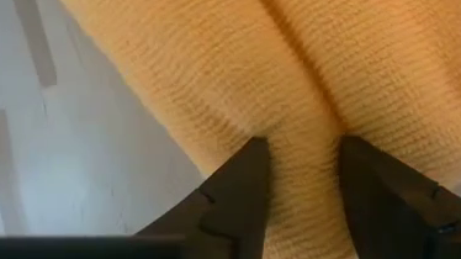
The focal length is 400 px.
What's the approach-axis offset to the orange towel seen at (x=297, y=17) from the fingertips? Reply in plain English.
In the pointing direction, the distance still to close between the jaws and the orange towel seen at (x=297, y=17) is 1.3 cm.
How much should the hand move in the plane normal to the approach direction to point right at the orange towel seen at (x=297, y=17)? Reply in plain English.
Aligning the claw with the orange towel seen at (x=297, y=17) in the gripper frame takes 0.2 cm left and 3.4 cm up.
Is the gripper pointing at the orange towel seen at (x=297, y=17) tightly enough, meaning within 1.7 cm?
no
